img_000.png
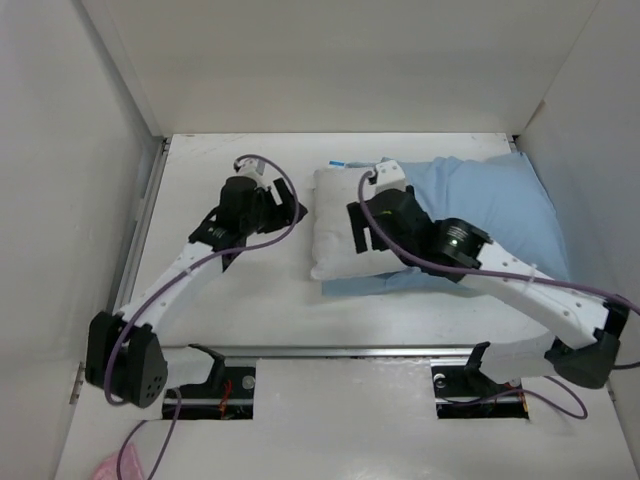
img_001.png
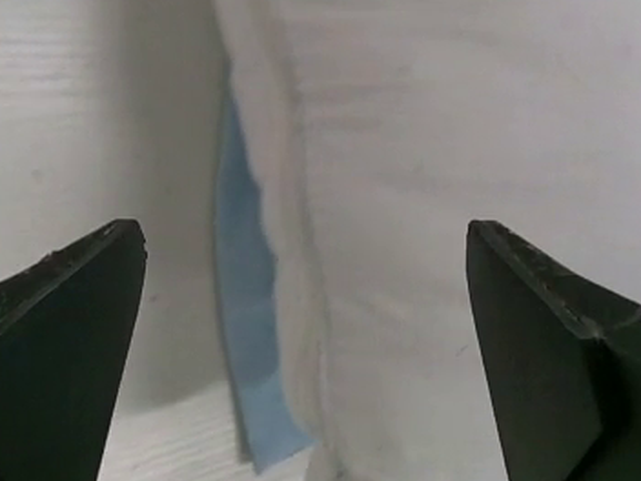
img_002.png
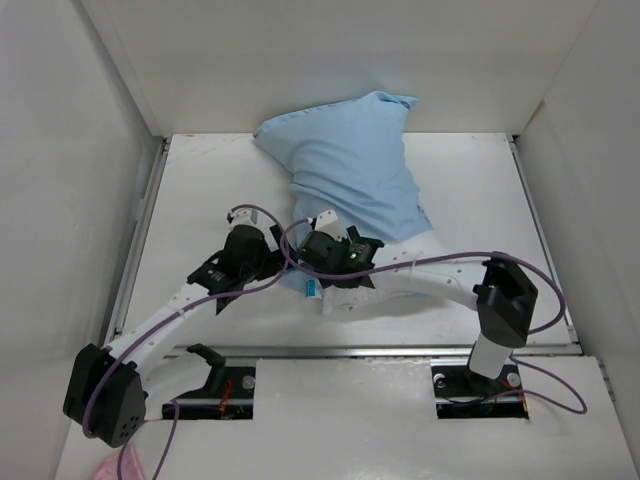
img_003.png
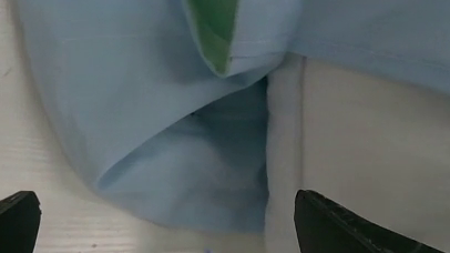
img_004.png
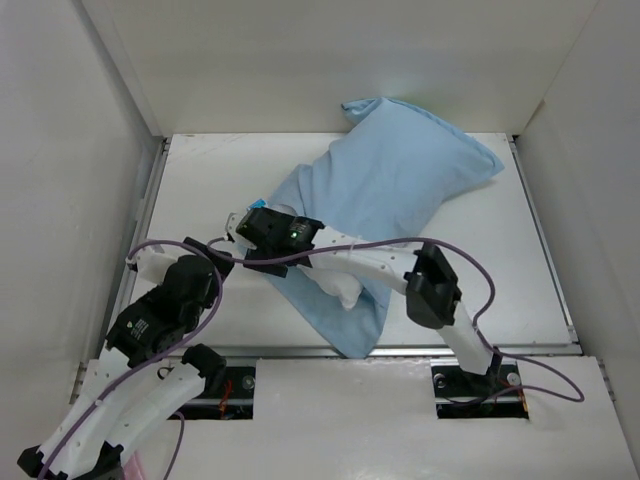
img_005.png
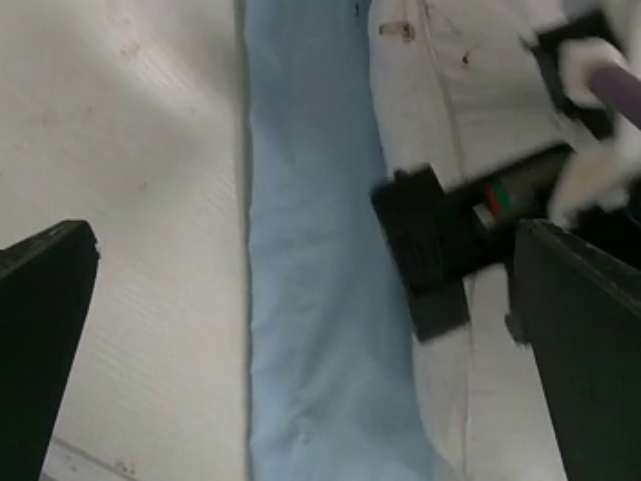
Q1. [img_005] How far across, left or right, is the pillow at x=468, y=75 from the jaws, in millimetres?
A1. 69 millimetres right

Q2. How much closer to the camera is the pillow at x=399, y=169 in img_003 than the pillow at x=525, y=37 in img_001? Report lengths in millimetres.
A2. 48 millimetres

